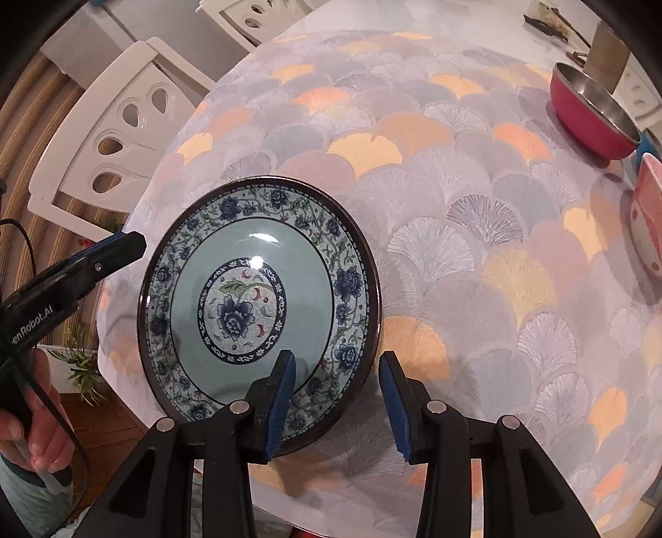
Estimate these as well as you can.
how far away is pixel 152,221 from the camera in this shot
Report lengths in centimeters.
Depth: 21 centimeters.

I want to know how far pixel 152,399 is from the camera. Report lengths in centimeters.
Its depth is about 17 centimeters.

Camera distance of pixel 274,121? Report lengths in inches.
The depth is 8 inches.

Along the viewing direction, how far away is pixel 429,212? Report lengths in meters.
Depth: 0.15 meters.

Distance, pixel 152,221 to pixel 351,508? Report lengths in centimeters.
Estimated: 31 centimeters.

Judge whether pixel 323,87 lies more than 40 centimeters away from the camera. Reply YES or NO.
NO

